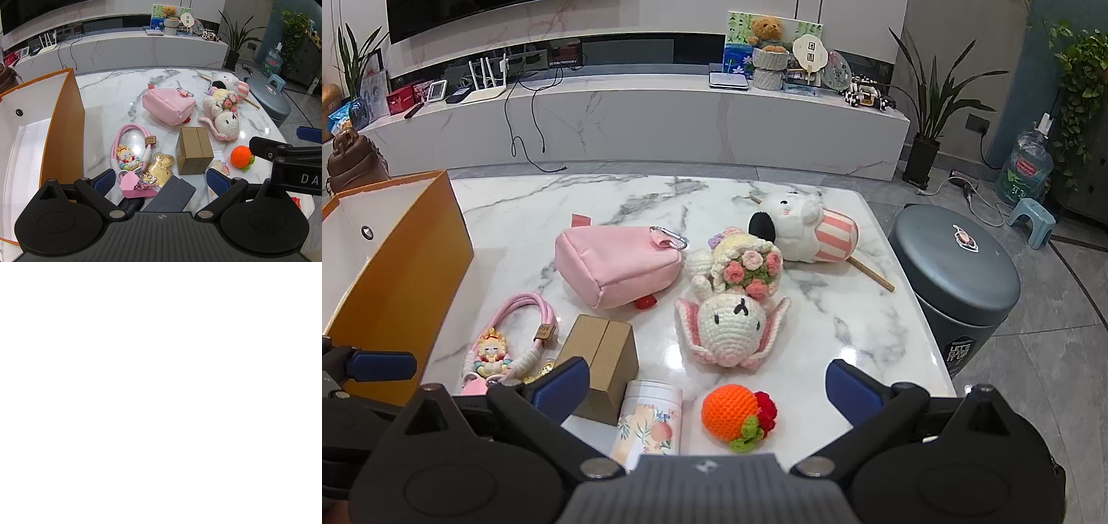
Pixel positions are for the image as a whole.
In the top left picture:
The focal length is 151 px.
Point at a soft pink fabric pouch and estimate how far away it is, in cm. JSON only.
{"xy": [168, 106], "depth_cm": 26.5}
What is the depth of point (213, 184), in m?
0.119
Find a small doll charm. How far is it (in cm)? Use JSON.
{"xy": [127, 158], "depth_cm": 23.8}
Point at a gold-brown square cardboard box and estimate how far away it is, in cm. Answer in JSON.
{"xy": [194, 151], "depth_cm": 21.0}
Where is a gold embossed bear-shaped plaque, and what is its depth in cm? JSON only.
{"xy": [160, 168], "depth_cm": 24.4}
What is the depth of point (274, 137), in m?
0.329
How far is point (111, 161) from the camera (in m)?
0.239
